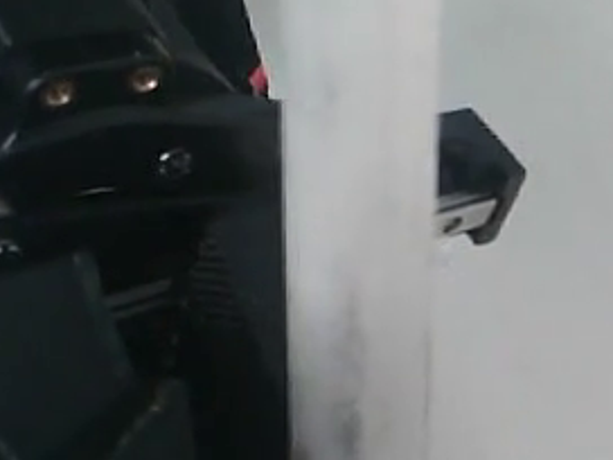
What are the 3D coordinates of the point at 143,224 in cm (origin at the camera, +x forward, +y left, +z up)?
(17.7, 2.5, 0.1)

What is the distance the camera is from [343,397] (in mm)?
113

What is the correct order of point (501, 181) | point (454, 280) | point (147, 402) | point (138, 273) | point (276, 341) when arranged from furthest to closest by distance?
point (454, 280) → point (501, 181) → point (138, 273) → point (276, 341) → point (147, 402)

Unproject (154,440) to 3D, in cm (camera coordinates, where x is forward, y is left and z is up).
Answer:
(10.7, 1.4, -1.9)

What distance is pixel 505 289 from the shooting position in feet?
1.493

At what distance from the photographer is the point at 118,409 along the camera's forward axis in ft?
0.360

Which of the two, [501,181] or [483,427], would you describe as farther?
[483,427]

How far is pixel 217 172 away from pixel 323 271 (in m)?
0.075

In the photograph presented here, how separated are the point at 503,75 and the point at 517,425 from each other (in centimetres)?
18.9

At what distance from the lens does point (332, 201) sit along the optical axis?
0.344ft

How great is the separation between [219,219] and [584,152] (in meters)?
0.311

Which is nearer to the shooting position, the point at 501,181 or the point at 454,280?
the point at 501,181

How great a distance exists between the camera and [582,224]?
43.6 cm

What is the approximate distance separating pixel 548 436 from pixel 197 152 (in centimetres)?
26.1

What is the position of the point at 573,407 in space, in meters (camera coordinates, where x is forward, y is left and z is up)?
(0.398, -0.096, -0.064)

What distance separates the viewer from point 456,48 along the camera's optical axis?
1.893 ft

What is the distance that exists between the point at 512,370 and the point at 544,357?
0.051 ft

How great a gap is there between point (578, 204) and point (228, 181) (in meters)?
0.289

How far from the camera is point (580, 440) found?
1.273 feet

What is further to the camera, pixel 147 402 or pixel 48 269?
pixel 48 269

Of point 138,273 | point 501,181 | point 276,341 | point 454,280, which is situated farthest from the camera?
point 454,280

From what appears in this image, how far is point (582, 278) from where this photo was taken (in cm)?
42.3

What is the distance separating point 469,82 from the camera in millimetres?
552
